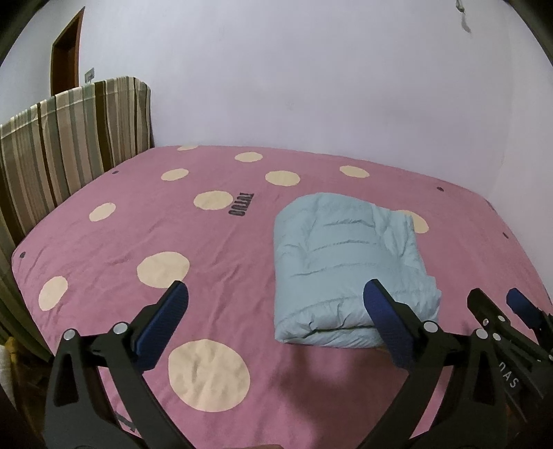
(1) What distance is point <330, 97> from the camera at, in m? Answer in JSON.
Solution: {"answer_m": 0.708}
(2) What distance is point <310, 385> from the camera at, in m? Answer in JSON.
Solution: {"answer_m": 0.204}
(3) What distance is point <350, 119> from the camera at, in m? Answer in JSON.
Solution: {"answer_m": 0.733}
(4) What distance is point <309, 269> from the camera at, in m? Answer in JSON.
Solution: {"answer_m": 0.276}
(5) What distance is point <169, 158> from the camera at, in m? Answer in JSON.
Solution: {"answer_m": 0.844}
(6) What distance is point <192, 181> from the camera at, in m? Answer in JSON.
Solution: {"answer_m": 0.652}
